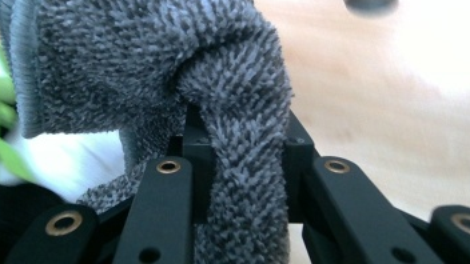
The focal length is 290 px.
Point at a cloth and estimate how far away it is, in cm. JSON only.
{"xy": [128, 31], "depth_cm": 7.5}
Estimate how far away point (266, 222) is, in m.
0.072
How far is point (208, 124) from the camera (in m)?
0.081
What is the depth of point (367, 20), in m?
0.286
